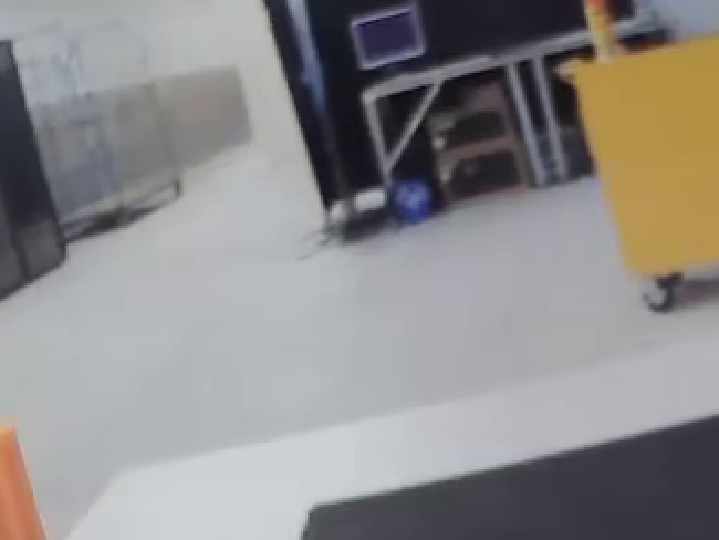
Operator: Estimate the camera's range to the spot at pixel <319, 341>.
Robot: ~15.7 ft
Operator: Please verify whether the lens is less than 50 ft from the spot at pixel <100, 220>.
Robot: Yes
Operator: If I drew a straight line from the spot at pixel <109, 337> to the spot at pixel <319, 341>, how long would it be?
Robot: ~5.1 ft
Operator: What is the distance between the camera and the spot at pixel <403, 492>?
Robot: ~3.0 ft
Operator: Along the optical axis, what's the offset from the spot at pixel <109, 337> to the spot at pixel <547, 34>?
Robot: ~4.4 ft
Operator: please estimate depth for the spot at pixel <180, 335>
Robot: ~18.2 ft
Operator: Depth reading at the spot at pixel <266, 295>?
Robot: ~19.7 ft
